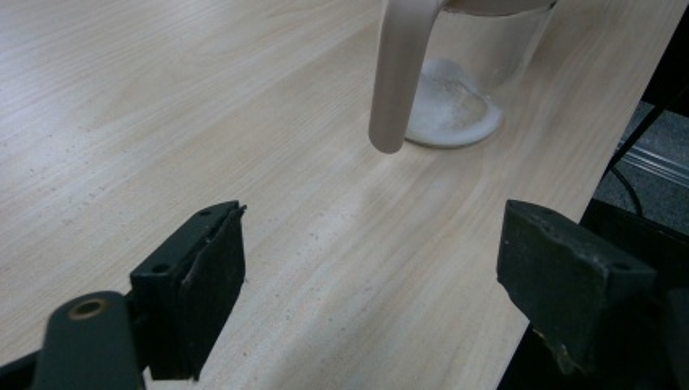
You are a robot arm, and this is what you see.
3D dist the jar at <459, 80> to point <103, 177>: 18.6 cm.
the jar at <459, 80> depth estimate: 16.7 cm.
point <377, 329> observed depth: 14.0 cm.
